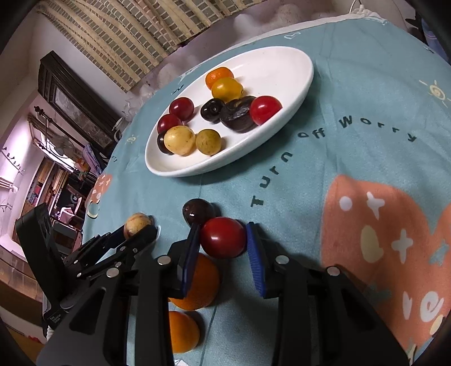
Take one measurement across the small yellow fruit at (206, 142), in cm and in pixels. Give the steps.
Physical size ≈ 2.6 cm
Edge pixels: (195, 142), (221, 142)
Size in the image = 221 - 195 = 26 px
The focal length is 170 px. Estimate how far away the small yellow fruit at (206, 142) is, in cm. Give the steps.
Distance = focal length * physical size / size in the image = 170 * 2.6 / 26 = 17.0 cm
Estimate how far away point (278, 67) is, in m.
0.196
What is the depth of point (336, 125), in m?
0.117
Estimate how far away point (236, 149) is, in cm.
12.5
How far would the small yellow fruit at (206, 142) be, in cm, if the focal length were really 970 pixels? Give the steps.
Distance = focal length * physical size / size in the image = 970 * 2.6 / 26 = 97.0 cm
